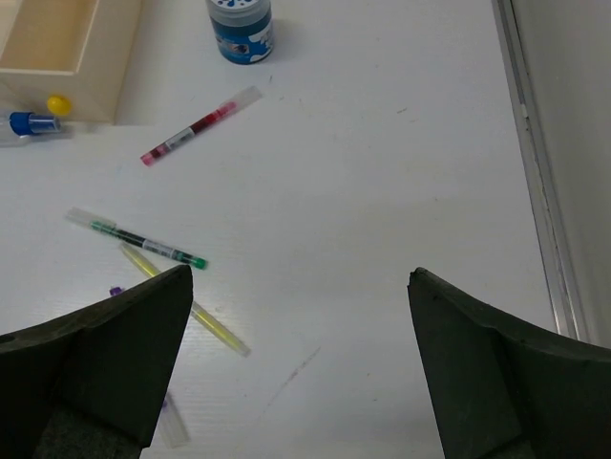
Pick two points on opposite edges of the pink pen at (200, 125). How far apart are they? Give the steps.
Physical size: about 14.3 cm
Edges: (142, 161), (258, 90)
Size in the image = sqrt((258 - 142)^2 + (161 - 90)^2) = 136 px
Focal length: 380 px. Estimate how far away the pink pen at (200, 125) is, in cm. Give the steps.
Depth = focal length * physical size / size in the image = 380 * 14.3 / 136 = 40.0 cm
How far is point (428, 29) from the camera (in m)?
0.444
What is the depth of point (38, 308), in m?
0.329
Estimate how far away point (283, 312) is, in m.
0.333
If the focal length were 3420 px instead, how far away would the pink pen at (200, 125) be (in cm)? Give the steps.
Depth = focal length * physical size / size in the image = 3420 * 14.3 / 136 = 359.6 cm
